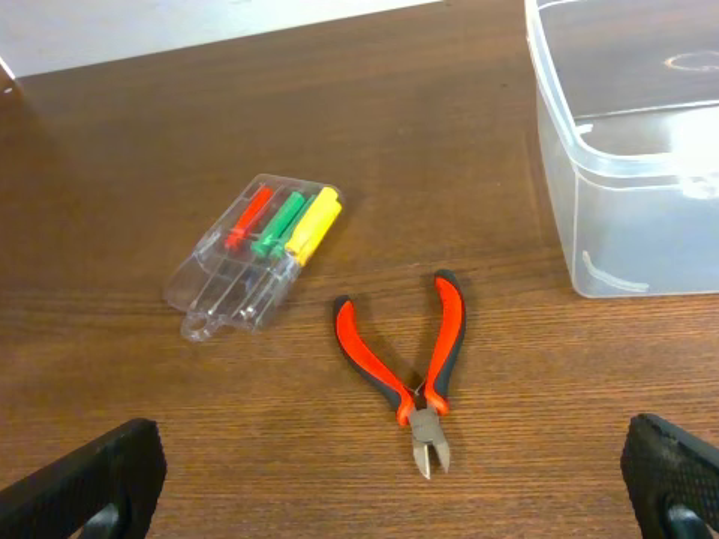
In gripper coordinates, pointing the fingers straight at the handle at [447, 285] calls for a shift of 2.8 centimeters to the right and 5.0 centimeters down.
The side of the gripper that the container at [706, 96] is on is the right.
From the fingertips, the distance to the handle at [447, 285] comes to 17.2 centimeters.
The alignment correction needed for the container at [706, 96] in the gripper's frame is 20.9 centimeters to the right and 3.5 centimeters up.
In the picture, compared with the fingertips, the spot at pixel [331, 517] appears lower.
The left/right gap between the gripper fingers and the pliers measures 0.9 centimeters to the right.
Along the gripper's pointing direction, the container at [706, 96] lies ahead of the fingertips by 27.3 centimeters.
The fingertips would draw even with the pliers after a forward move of 9.8 centimeters.
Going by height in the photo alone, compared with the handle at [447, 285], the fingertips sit lower.
